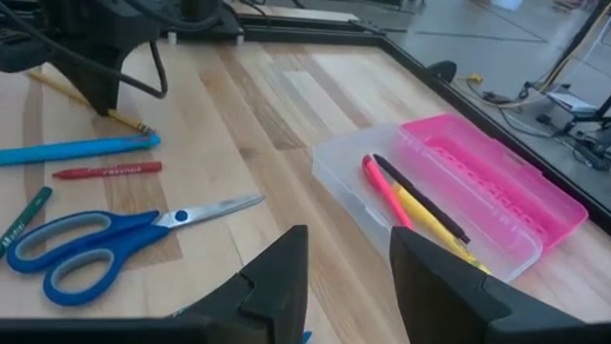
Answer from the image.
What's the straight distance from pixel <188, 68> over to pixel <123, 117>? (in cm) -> 15.3 cm
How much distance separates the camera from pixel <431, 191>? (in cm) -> 42.9 cm
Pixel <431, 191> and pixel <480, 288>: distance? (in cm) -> 37.8 cm
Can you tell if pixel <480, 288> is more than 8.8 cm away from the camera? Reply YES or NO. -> NO
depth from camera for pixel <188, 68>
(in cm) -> 53.2 cm
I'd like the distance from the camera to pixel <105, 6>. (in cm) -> 33.2 cm
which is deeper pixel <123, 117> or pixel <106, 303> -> pixel <123, 117>
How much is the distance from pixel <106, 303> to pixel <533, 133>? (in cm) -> 300.2 cm
